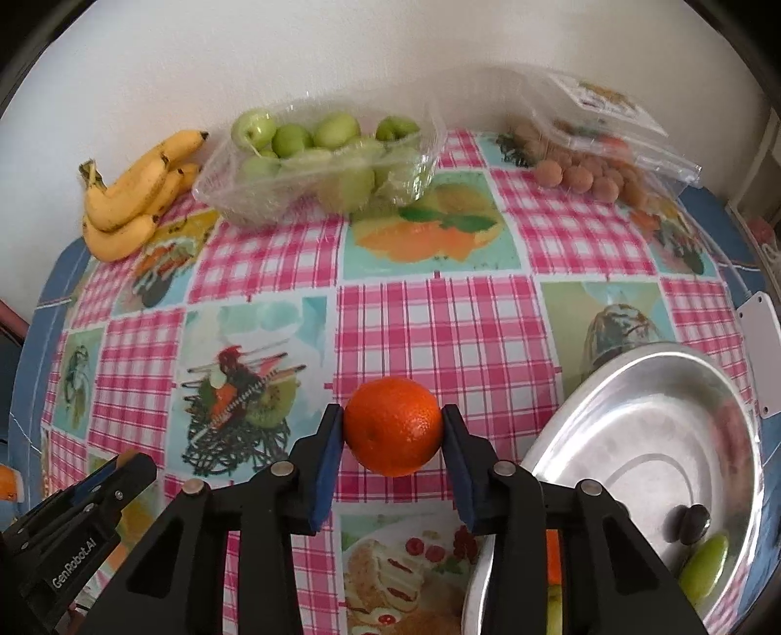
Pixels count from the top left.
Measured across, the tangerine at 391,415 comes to 3.7cm.
